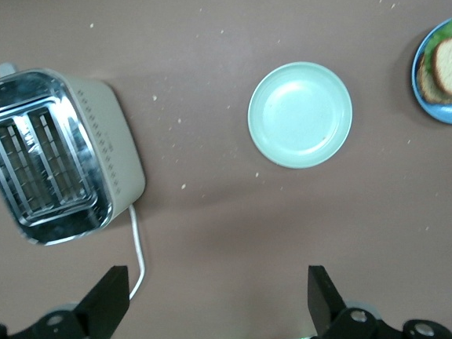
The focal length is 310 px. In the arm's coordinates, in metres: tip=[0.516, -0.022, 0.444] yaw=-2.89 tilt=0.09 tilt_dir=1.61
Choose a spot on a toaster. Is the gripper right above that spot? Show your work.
Toaster: at (64, 165)
Spot straight below the gripper: (237, 148)
Gap right in the image ~ -0.248 m
Gap up in the image ~ 0.004 m
Image right, in the arm's axes = (cos(yaw), sin(yaw)) = (cos(-2.89), sin(-2.89)) = (-0.969, -0.249)
Image up, in the arm's axes = (-sin(yaw), cos(yaw)) = (0.249, -0.969)
Move = gap right * image right + gap up * image up = -0.248 * (-0.969, -0.249) + 0.004 * (0.249, -0.969) = (0.241, 0.058) m
Goal = tip + move = (0.516, -0.022) + (0.241, 0.058) = (0.757, 0.036) m
Length of the move = sqrt(0.241**2 + 0.058**2) = 0.248 m
Lined up (within 0.02 m)? 0.248 >= 0.02, so no
